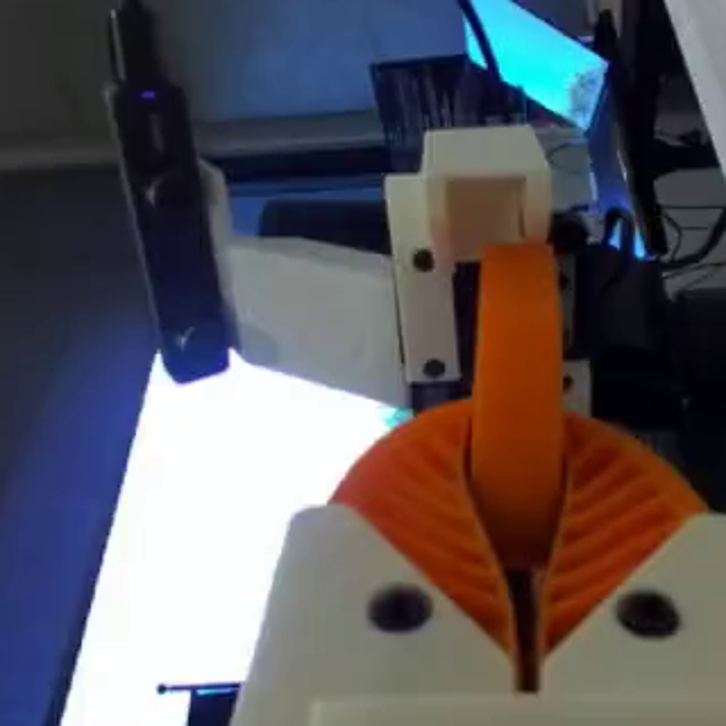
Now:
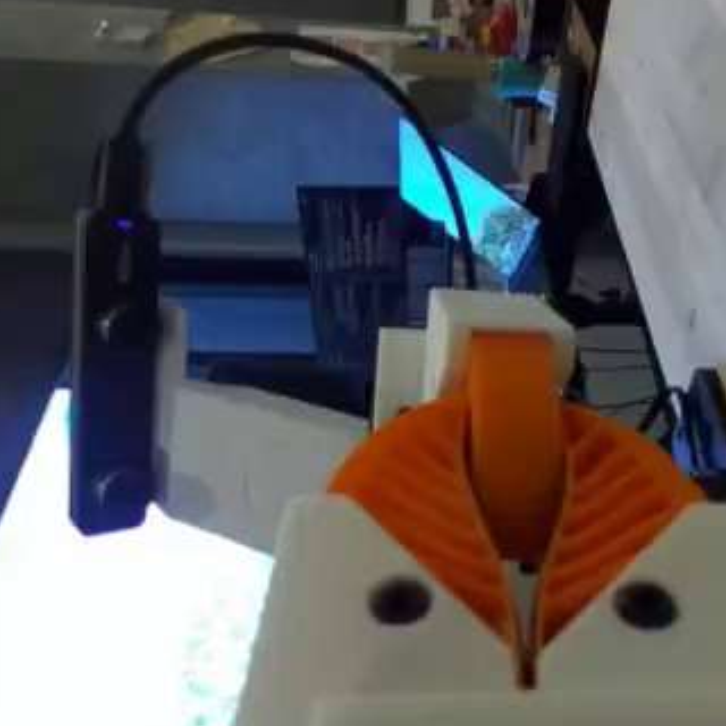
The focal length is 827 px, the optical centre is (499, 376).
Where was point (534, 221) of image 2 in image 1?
[604, 65]
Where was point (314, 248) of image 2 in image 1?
[393, 126]
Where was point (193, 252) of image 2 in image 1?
[281, 147]
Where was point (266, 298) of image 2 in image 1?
[354, 185]
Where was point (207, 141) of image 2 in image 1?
[277, 29]
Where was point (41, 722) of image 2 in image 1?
[200, 590]
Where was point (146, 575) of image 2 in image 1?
[274, 457]
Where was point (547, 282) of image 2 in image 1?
[621, 129]
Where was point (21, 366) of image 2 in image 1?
[138, 274]
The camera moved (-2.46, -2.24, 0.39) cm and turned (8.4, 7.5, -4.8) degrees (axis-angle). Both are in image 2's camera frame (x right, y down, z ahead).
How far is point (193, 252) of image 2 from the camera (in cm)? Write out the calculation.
Match in image 1: (281, 147)
Lens distortion: small
Corrected for the turn = (281, 147) rotated by (-8.4, -7.5, 4.8) degrees = (185, 245)
Parallax in x = 185 - 193 = -8 px, too small to triangulate
Estimated depth ~ 198.8 cm
